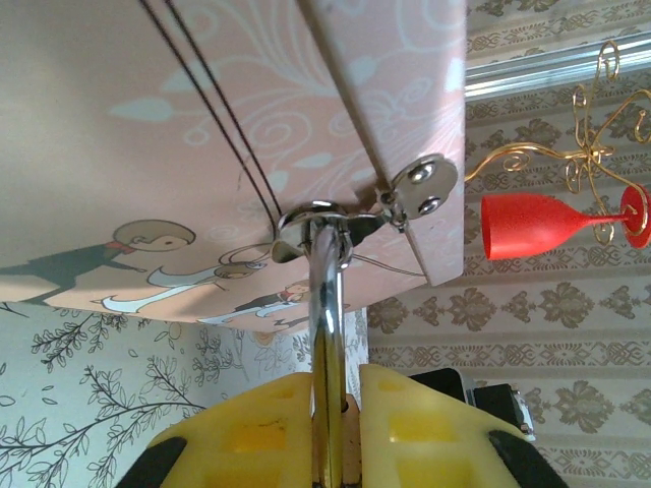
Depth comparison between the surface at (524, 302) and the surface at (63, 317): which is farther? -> the surface at (524, 302)
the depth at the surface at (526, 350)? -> 58.3 centimetres
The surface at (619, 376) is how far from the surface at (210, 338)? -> 58.3 centimetres
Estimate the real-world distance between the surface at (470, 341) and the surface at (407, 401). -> 58.4 centimetres
